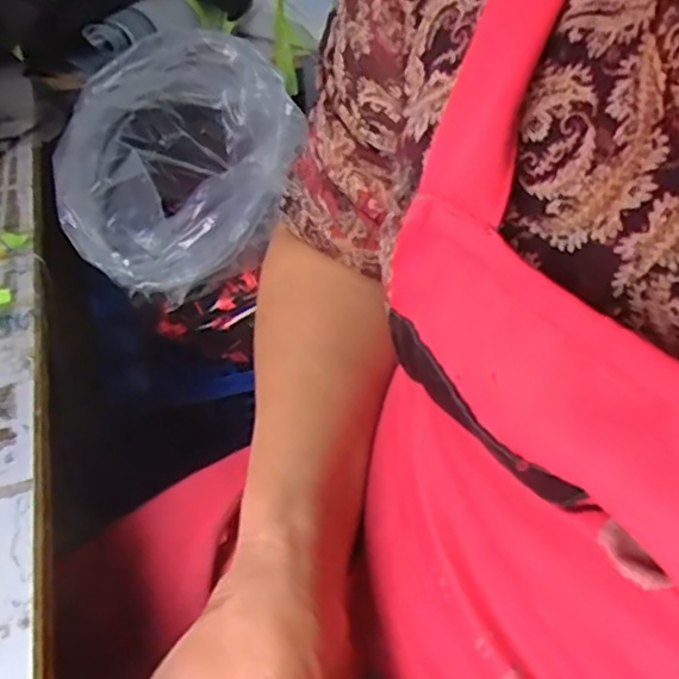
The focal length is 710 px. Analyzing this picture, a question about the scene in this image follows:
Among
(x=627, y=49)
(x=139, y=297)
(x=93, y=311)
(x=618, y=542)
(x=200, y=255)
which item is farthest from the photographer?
(x=93, y=311)

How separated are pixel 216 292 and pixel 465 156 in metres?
0.542

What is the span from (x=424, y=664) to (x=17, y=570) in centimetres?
22.7

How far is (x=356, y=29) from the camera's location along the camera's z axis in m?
0.274

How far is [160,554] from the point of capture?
0.430 metres

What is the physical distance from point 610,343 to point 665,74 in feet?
0.232

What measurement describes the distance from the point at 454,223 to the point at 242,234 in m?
0.462

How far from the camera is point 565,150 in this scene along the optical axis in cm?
19.6

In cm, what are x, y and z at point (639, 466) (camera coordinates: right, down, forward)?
(6.7, 2.8, 15.9)

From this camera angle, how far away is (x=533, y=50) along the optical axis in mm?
187

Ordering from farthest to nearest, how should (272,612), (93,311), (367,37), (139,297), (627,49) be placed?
(93,311)
(139,297)
(367,37)
(272,612)
(627,49)

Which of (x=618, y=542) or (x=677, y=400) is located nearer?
(x=677, y=400)

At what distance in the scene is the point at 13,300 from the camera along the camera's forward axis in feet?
1.873

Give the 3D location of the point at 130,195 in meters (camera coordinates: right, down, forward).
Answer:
(-0.204, -0.140, 0.695)

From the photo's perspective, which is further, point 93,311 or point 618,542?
point 93,311

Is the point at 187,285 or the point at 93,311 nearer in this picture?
the point at 187,285

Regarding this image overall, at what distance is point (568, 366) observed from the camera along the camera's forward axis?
17.4 centimetres

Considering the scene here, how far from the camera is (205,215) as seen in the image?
0.652m

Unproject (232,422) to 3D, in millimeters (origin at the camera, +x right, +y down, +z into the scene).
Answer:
(-121, 94, 810)

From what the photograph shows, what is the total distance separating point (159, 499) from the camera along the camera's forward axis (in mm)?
461

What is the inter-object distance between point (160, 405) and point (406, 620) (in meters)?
0.513

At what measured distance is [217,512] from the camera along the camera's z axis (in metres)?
0.425

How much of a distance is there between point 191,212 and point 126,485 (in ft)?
1.007
